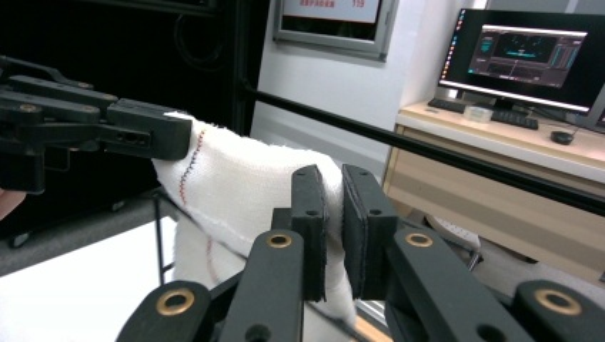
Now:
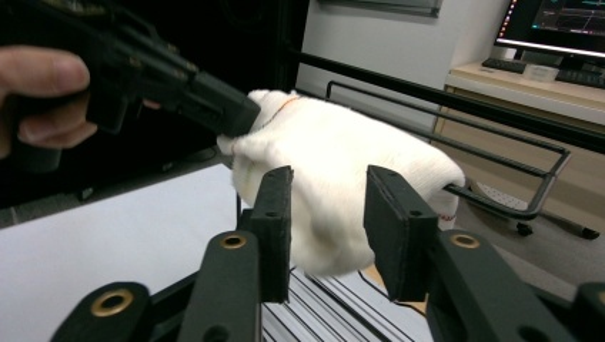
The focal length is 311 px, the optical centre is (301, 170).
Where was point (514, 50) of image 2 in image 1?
[455, 91]
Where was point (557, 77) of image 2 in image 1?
[492, 118]
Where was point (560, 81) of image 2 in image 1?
[494, 121]
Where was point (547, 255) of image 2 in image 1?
[497, 282]
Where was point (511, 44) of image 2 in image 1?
[452, 86]
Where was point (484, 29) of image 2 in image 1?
[428, 72]
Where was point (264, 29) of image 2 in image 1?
[221, 67]
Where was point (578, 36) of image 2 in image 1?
[506, 81]
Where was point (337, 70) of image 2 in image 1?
[292, 109]
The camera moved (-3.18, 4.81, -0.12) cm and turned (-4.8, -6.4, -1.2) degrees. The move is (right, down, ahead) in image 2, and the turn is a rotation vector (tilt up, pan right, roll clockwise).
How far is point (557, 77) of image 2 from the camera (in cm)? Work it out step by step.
Match in image 1: (492, 118)
Lens distortion: small
Without the rotation = (492, 118) rotated by (4.8, 6.4, 1.2) degrees = (549, 90)
Parallax in y = 90 − 77 = 13 px
Pixels from centre = 90 − 170 = -80 px
Depth = (focal length × move down − pixels from centre × move ahead) / parallax = (311 × 4.81 − (-80) × (-0.12)) / 13 = (1495.91 − 9.6) / 13 = 1486.31 / 13 = 114.3 cm
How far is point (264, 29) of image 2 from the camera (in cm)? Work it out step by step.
Match in image 1: (221, 67)
Lens distortion: small
Without the rotation = (221, 67) rotated by (4.8, 6.4, 1.2) degrees = (258, 39)
Parallax in y = 39 − 29 = 10 px
Pixels from centre = 39 − 170 = -131 px
Depth = (focal length × move down − pixels from centre × move ahead) / parallax = (311 × 4.81 − (-131) × (-0.12)) / 10 = (1495.91 − 15.72) / 10 = 1480.19 / 10 = 148.0 cm
